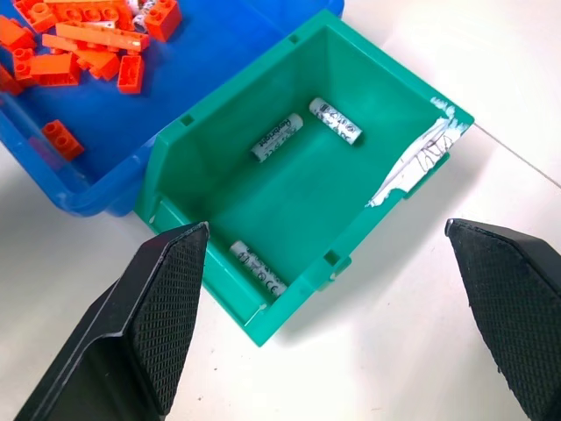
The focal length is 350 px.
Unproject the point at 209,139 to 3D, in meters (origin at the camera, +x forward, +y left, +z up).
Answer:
(0.206, 0.040, 0.042)

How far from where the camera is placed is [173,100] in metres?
0.279

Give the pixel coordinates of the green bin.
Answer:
(220, 167)

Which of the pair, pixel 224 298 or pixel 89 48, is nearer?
pixel 224 298

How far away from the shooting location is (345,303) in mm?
234

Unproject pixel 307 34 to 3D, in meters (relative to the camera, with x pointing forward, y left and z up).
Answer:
(0.220, -0.019, 0.112)

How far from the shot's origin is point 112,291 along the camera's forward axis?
2.53 inches

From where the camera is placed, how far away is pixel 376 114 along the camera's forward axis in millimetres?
243

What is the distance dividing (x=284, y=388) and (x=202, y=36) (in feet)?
0.948

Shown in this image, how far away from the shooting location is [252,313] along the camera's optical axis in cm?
18.5

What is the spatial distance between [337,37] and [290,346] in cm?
20.2

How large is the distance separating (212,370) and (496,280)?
184mm

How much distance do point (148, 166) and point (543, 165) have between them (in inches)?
12.05

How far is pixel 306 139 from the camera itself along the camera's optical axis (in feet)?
0.897

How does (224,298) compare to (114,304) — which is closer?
(114,304)

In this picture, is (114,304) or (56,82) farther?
(56,82)

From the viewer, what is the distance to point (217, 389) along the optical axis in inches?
8.33

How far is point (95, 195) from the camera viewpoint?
0.606 feet
